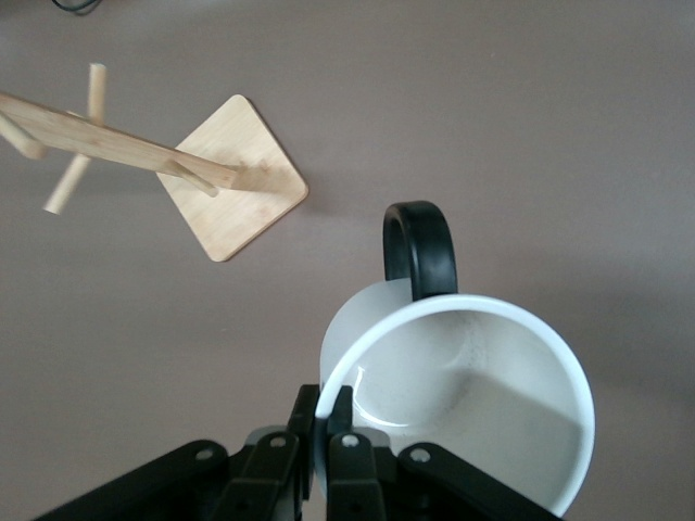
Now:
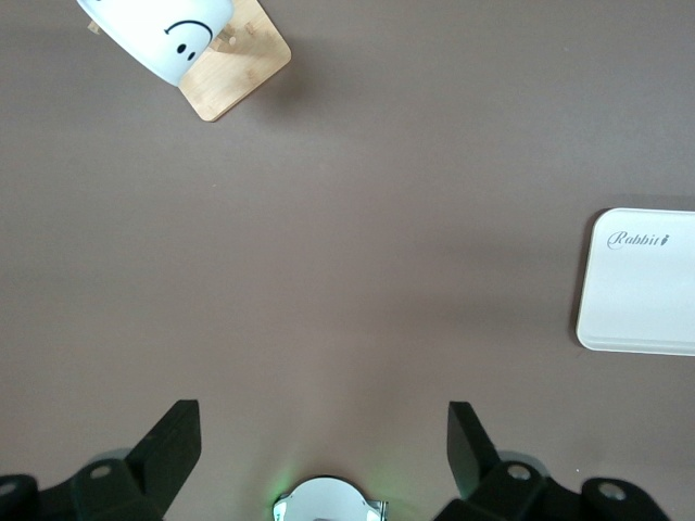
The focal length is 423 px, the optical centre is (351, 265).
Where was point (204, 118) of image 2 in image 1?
[215, 259]
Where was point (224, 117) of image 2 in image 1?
[237, 255]
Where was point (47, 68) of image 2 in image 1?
[77, 210]
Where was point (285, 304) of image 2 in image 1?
hidden
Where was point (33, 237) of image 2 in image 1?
[51, 373]
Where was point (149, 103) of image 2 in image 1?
[164, 242]
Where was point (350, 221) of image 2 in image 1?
hidden
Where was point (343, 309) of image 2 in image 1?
hidden
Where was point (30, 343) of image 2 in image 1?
[38, 486]
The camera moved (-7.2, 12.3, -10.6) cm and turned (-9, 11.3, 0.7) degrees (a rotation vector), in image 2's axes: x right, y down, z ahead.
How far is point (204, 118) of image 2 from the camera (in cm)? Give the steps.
Same point in image 1: (215, 259)
Lens distortion: small
Corrected for the turn = (215, 259) rotated by (9, -11.3, -0.7) degrees = (112, 190)
Disparity in x = 112 − 204 = -92 px
Pixels from centre = 112 − 351 = -239 px
Depth = (focal length × move right − pixels from centre × move ahead) ÷ disparity = (423 × (-7.2) − (-239) × (-10.6)) ÷ (-92) = (-3045.6 − 2533.4) ÷ (-92) = -5579 ÷ (-92) = 60.6 cm
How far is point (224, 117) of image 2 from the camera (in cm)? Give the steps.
Same point in image 1: (237, 255)
Lens distortion: small
Corrected for the turn = (237, 255) rotated by (9, -11.3, -0.7) degrees = (138, 186)
Disparity in x = 138 − 224 = -86 px
Pixels from centre = 138 − 351 = -213 px
Depth = (focal length × move right − pixels from centre × move ahead) ÷ disparity = (423 × (-7.2) − (-213) × (-10.6)) ÷ (-86) = (-3045.6 − 2257.8) ÷ (-86) = -5303.4 ÷ (-86) = 61.7 cm
